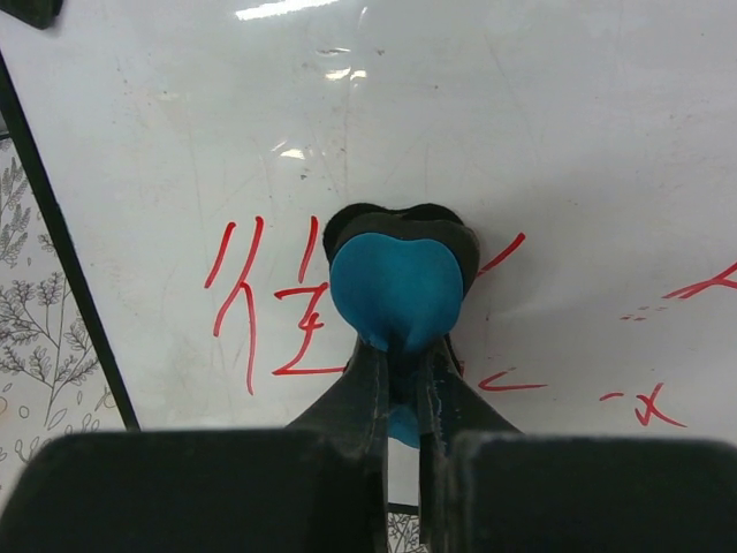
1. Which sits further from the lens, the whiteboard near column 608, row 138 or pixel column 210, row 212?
Pixel column 210, row 212 is further.
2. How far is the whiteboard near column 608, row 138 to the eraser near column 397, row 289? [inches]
Best guess: 2.3in.
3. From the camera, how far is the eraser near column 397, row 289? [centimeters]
Depth: 11.2cm.
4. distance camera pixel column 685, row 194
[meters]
Maybe 0.111m.
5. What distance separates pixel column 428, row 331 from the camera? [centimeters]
Somewhere near 11.4cm.
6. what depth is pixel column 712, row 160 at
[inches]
Roughly 4.2in.
